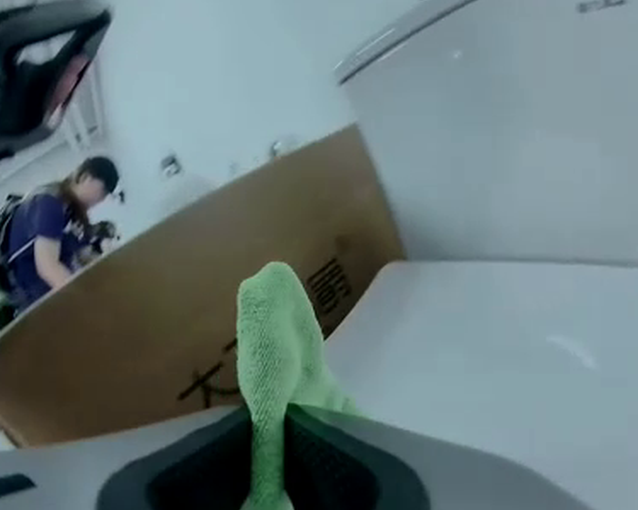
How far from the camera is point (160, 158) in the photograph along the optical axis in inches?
60.88

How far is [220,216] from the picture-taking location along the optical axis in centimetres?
33.1

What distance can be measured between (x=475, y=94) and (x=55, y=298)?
505 millimetres

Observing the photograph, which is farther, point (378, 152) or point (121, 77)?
point (121, 77)

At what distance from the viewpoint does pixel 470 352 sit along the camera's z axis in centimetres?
21.0

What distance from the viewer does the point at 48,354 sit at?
0.183 metres

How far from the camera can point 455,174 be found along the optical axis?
29.7 centimetres

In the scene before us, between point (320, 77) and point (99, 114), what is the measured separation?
354.4 centimetres

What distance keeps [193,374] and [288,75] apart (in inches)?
28.14

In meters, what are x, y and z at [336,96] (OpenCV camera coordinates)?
(0.048, -0.367, 0.559)

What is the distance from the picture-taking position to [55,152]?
84.87 inches

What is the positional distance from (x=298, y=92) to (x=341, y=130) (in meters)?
0.254

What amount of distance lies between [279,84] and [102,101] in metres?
2.886

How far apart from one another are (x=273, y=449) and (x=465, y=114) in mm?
332

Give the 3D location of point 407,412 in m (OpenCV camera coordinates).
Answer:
(0.080, 0.131, 0.194)

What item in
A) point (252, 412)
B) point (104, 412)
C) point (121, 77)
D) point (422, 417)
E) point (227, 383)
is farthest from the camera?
point (121, 77)

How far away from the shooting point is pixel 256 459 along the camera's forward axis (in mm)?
80

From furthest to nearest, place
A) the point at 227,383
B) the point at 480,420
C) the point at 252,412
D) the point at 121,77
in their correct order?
the point at 121,77 > the point at 227,383 > the point at 480,420 > the point at 252,412

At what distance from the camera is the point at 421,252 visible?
0.392m

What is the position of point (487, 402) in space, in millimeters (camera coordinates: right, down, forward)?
(136, 109, 168)

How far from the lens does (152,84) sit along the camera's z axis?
1.115 metres

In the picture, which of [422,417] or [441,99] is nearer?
[422,417]

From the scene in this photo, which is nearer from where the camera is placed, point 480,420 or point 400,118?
point 480,420
